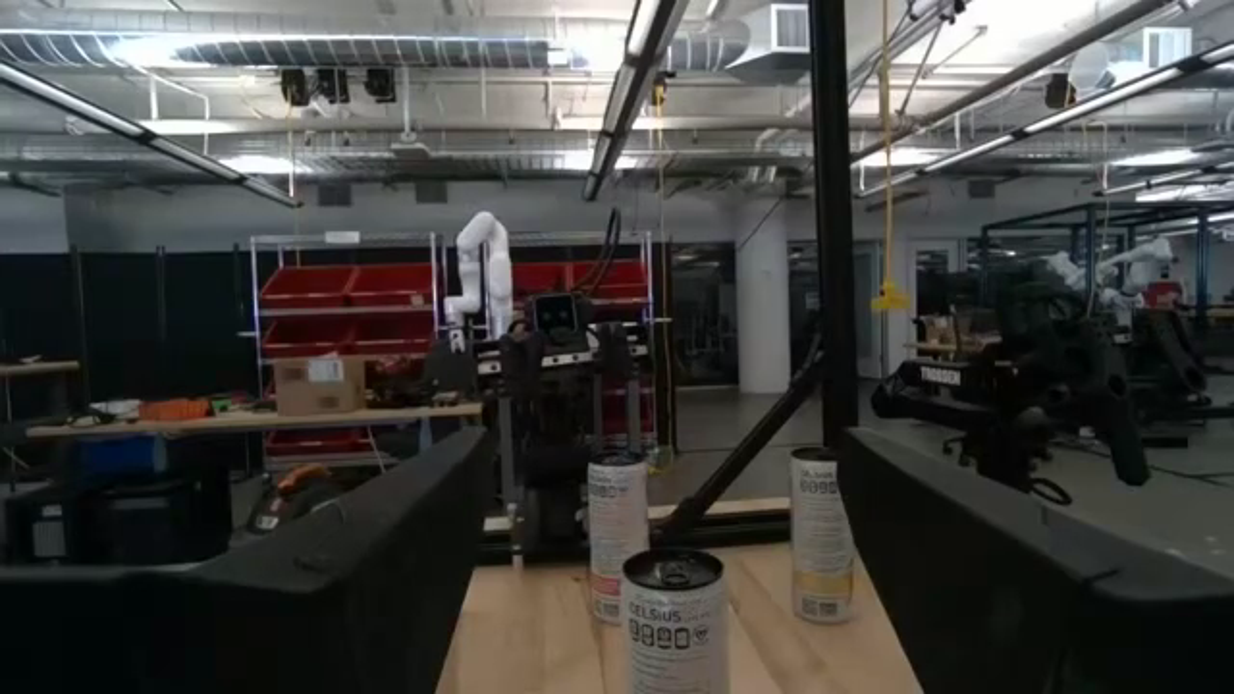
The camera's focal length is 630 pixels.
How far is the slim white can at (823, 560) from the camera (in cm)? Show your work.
Physical size ≈ 16.0 cm
Edges: (823, 450), (823, 621)
Apparent size = 621 - 450 = 171 px
Distance = focal length · physical size / apparent size = 630 · 16.0 / 171 = 58.9 cm
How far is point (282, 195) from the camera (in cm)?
488.7
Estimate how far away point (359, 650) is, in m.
0.06
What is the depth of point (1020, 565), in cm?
6.6
